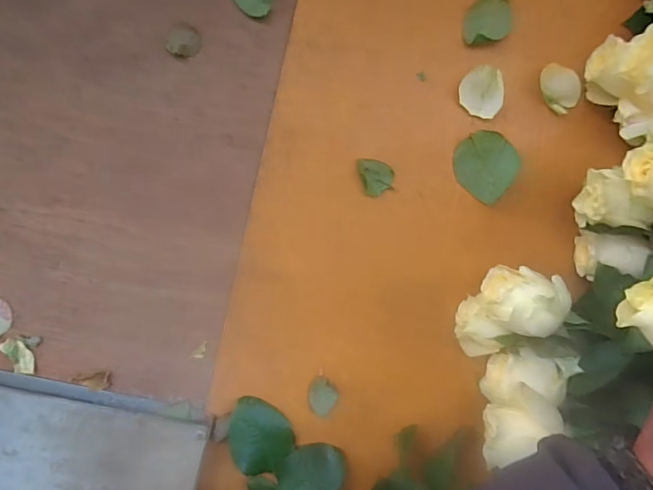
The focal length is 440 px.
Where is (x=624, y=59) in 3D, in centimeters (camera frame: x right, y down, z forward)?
(19.2, -11.9, 28.3)

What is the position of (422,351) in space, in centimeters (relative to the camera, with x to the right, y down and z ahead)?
(7.6, 8.5, 35.0)

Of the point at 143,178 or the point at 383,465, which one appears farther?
the point at 383,465

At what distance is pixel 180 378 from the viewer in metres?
0.348

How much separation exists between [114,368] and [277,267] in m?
0.151

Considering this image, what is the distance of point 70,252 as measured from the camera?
32.9 cm

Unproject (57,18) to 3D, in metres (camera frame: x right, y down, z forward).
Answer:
(-0.190, -0.160, 0.311)

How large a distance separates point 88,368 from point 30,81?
0.708 feet

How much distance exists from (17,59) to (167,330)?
222mm

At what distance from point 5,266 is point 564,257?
0.430m

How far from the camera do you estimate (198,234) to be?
1.097 ft

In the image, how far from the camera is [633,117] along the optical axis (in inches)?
11.37

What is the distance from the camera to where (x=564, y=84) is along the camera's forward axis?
32.0cm

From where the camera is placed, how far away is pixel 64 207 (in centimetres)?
32.7

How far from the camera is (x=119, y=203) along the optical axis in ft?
1.085

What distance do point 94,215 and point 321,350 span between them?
20.1 cm

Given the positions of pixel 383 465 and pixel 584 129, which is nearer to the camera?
pixel 584 129

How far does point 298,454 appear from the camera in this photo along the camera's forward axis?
13.97 inches

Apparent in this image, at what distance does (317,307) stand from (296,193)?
9.0 centimetres

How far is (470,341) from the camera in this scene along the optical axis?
0.333m
